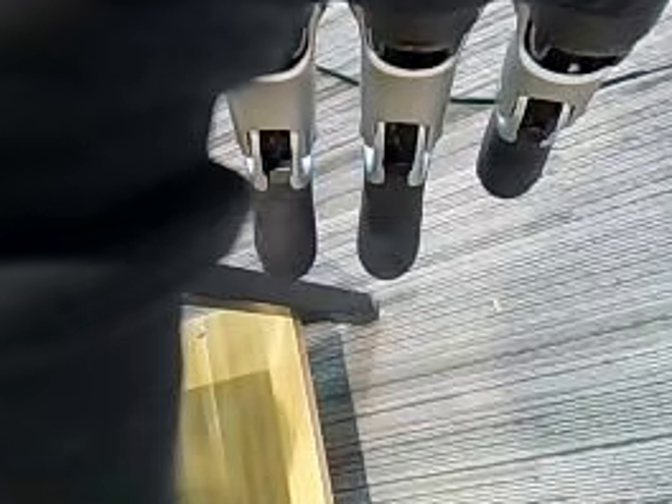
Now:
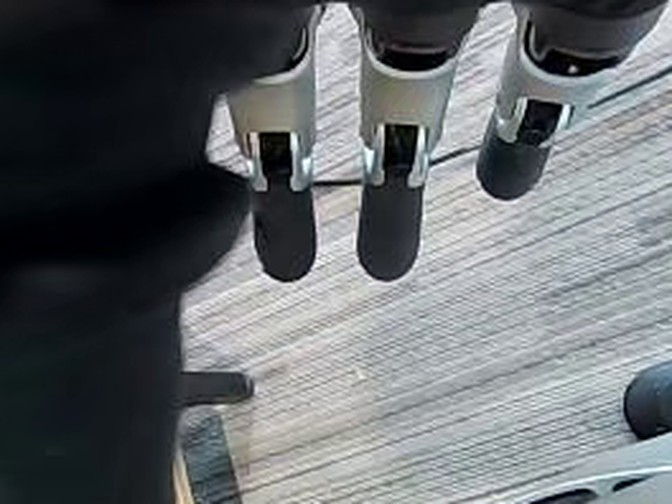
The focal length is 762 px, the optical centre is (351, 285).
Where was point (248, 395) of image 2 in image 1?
[372, 318]
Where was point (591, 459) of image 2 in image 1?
out of view
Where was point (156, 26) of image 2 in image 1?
on the gripper
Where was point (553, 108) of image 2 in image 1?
on the gripper
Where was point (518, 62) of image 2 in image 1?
on the gripper
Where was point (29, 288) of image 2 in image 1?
on the gripper
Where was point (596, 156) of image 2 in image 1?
out of view
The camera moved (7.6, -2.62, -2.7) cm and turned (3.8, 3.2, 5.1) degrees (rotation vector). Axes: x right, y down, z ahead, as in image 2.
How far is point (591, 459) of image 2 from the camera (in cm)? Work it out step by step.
In image 1: out of view, so can't triangulate
Depth ≈ 54.3 cm
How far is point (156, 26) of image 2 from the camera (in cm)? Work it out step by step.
In image 1: it moves with the camera, so can't triangulate
Depth ≈ 5.0 cm
